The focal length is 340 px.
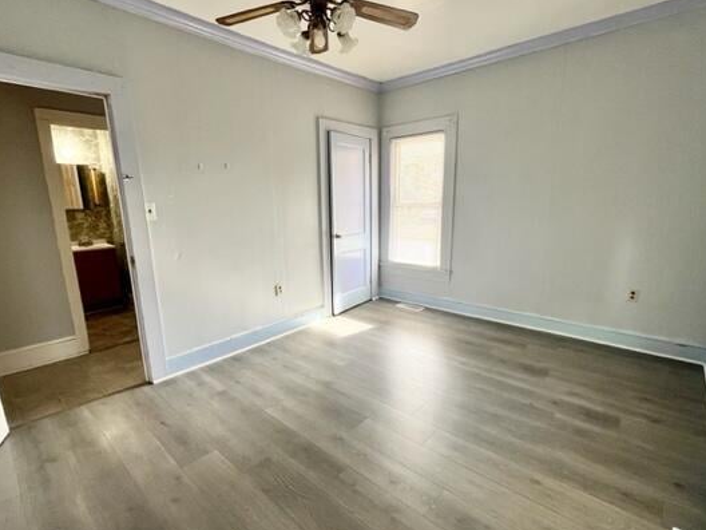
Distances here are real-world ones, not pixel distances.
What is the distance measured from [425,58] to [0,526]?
170 inches

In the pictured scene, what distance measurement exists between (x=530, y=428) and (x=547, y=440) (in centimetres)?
11

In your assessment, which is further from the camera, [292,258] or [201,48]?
[292,258]

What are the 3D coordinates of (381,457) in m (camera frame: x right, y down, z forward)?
(0.16, 1.03, 1.81)

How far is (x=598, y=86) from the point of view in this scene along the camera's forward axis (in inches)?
110

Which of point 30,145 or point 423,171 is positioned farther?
point 423,171

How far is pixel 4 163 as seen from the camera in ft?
8.96

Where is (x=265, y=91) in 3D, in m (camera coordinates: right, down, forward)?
(-0.79, -1.56, 3.11)

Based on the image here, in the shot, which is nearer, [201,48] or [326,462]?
[326,462]

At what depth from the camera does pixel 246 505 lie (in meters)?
1.55

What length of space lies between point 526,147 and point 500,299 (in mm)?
1533

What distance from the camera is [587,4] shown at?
2.43 metres

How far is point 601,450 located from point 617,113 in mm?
2549

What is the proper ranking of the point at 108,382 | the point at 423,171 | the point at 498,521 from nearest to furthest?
the point at 498,521 < the point at 108,382 < the point at 423,171

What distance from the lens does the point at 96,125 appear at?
11.0ft

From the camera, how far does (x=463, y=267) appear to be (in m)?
3.85

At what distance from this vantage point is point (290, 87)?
330 cm

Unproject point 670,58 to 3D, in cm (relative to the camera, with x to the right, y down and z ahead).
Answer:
(234, -152, 249)

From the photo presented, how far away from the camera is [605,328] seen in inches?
119

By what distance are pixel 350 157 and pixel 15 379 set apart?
365 centimetres

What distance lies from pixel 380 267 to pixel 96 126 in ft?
11.2

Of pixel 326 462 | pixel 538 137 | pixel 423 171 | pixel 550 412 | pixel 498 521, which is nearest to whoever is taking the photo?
pixel 498 521

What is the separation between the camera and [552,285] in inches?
128
